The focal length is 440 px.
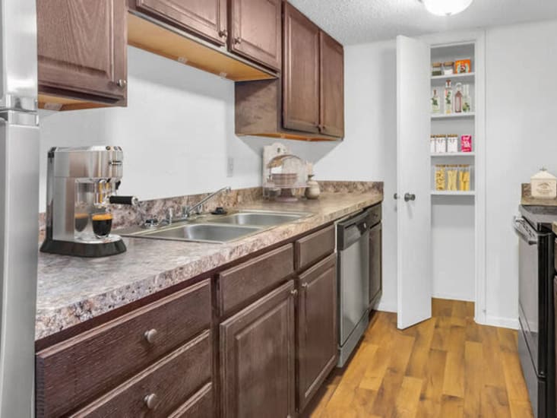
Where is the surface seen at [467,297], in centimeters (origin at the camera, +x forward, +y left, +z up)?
(371, -165, -77)

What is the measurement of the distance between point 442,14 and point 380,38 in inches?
38.9

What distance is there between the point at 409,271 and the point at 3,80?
9.50ft

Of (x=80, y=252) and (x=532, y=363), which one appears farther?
(x=532, y=363)

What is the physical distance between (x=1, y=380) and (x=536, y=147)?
3.41 meters

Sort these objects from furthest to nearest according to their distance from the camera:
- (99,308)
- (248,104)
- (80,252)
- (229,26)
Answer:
1. (248,104)
2. (229,26)
3. (80,252)
4. (99,308)

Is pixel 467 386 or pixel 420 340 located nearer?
pixel 467 386

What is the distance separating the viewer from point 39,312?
2.53ft

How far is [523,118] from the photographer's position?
3.10 meters

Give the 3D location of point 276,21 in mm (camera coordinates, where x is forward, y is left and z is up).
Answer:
(2532, 7, 1087)

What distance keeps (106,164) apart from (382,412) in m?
1.70

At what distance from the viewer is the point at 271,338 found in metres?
1.64

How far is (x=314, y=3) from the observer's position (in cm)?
273

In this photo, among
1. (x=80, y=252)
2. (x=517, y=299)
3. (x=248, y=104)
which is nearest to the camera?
(x=80, y=252)

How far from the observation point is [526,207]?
7.88 feet

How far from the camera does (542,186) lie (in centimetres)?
291

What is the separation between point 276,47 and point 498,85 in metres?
1.76

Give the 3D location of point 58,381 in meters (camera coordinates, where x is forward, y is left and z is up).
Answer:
(0.79, 0.39, -0.30)

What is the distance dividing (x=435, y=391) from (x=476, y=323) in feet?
3.95

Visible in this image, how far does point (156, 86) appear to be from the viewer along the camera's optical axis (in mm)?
2058

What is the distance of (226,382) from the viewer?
4.42 ft

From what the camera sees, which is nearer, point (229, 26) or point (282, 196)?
point (229, 26)

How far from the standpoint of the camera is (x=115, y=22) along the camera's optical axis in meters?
1.38
